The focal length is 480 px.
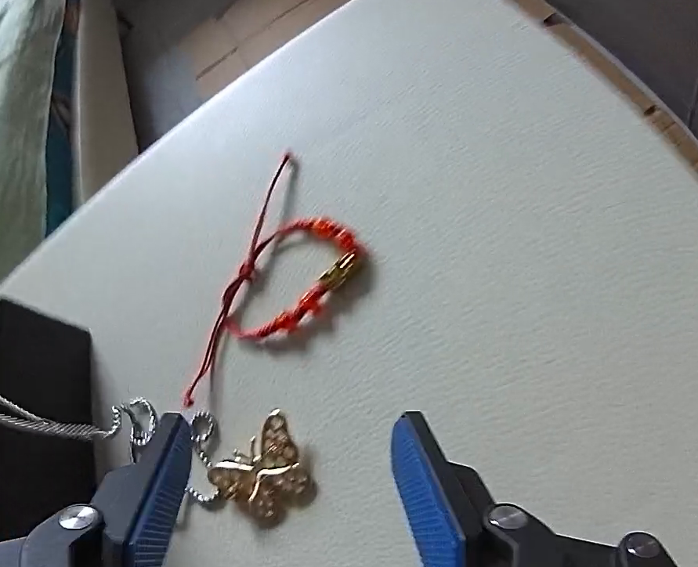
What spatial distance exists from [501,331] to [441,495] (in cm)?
7.5

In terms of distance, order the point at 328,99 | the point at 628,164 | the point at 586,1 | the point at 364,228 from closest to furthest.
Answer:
the point at 628,164
the point at 364,228
the point at 328,99
the point at 586,1

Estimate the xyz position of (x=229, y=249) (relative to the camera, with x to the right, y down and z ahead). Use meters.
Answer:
(-0.053, -0.015, 0.211)

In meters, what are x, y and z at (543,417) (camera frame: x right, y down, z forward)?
(0.061, 0.040, 0.136)

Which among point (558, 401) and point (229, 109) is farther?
point (229, 109)

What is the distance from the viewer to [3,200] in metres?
0.439

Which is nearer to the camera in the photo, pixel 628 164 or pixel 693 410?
pixel 693 410

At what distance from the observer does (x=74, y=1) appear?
3.119 feet

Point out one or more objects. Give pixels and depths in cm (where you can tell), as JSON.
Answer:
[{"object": "gold butterfly pendant", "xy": [269, 468], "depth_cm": 16.5}, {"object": "red cord bracelet", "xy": [303, 277]}]

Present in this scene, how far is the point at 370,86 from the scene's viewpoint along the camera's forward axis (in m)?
0.208

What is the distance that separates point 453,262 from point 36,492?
0.643 ft

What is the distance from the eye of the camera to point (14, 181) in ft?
1.541

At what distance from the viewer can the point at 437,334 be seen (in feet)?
0.525

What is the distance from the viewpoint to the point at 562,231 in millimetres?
152

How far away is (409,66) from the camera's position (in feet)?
0.665

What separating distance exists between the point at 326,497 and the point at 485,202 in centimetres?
11.8

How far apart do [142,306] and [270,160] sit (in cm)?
9.5

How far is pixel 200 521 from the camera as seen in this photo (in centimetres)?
17.0
